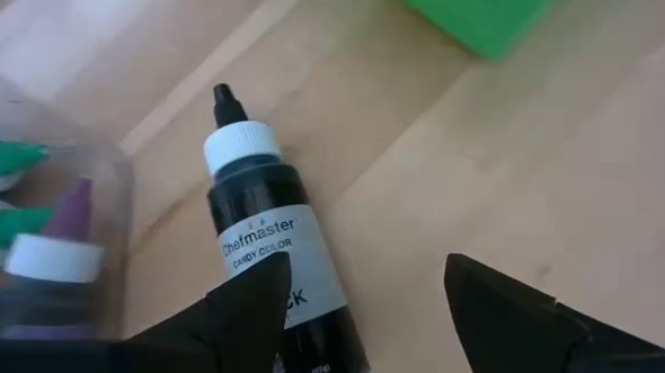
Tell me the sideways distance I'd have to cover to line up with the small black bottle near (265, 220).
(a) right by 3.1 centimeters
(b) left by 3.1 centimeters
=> b
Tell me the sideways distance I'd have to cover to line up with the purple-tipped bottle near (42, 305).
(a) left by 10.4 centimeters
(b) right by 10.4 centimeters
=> a
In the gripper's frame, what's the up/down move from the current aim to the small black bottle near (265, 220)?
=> Up by 1.2 centimeters.
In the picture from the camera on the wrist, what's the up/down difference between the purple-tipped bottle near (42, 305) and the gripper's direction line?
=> Down by 1.5 centimeters.
